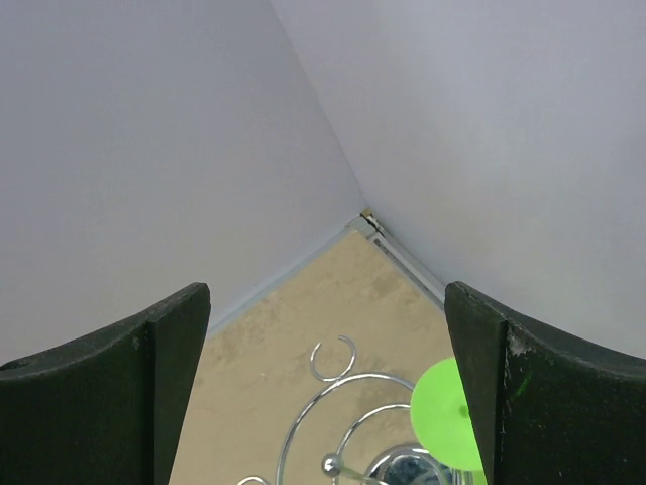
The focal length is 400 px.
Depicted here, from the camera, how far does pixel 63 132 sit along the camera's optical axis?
50.3cm

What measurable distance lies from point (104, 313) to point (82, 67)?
390mm

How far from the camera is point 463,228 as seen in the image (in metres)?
0.482

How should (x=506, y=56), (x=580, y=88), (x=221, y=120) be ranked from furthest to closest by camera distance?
(x=221, y=120) → (x=506, y=56) → (x=580, y=88)

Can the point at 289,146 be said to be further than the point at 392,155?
Yes

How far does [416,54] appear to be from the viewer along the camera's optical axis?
1.087ft

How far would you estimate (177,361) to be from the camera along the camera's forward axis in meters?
0.118

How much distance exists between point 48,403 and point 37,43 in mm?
544

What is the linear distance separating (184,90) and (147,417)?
1.753 feet

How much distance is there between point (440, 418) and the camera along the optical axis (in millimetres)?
269

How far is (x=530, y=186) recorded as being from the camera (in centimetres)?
31.8

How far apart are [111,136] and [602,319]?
2.005ft

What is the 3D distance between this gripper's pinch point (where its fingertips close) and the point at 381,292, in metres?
0.527

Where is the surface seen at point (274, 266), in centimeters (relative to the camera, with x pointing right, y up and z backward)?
(-10.9, -3.6, -78.0)

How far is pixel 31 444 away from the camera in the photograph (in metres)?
0.063

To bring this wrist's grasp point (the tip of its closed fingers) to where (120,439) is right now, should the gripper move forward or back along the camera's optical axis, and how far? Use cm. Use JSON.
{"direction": "back", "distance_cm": 6.3}

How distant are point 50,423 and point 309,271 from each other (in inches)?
27.32

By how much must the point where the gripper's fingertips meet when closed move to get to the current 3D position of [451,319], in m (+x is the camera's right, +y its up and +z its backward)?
(0.045, -0.010, 0.007)

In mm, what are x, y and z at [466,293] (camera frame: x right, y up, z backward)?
(44, -15, -128)

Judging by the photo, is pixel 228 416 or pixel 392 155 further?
pixel 228 416

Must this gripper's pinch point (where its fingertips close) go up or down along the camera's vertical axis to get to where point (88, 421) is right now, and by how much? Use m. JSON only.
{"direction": "down", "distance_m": 0.017}

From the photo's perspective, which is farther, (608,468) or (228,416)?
(228,416)

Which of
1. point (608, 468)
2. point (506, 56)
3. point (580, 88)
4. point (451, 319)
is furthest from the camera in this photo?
point (506, 56)

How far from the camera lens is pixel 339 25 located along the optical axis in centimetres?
41.2

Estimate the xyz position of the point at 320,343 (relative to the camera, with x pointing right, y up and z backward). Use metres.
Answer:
(-0.015, -0.157, -0.654)

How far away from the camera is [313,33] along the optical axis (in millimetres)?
481

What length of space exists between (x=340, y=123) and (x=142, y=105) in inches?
11.15
